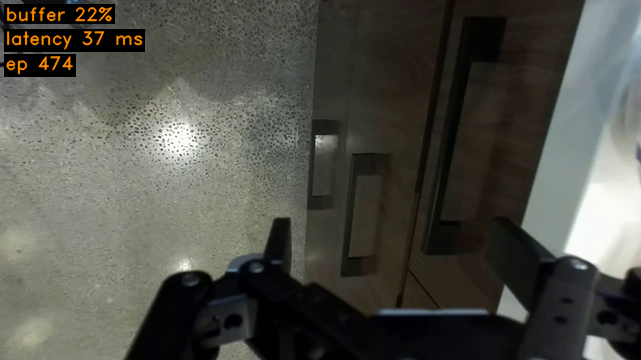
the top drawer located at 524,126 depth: 29.0 cm
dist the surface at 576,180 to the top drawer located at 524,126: 6.2 cm
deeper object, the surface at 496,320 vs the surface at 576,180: The surface at 576,180
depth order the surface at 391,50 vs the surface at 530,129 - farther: The surface at 391,50
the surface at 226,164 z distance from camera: 105.5 cm
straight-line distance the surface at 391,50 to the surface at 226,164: 67.7 cm
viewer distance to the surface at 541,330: 7.8 cm
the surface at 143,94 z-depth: 93.4 cm
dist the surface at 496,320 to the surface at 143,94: 101.2 cm
